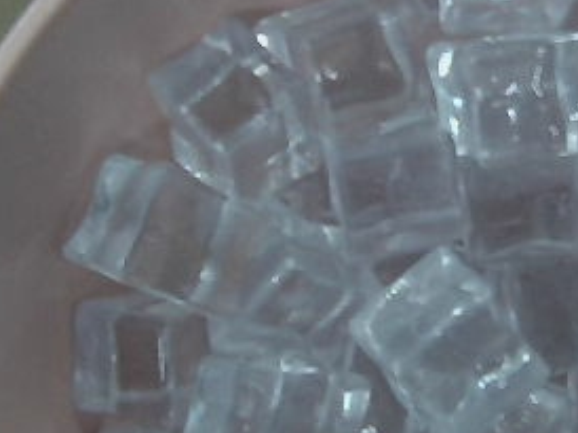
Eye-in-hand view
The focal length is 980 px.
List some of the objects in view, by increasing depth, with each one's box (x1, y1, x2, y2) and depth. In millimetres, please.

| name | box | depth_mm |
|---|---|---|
| clear plastic cube | [148, 19, 319, 196] | 166 |
| clear plastic cube | [323, 112, 464, 262] | 168 |

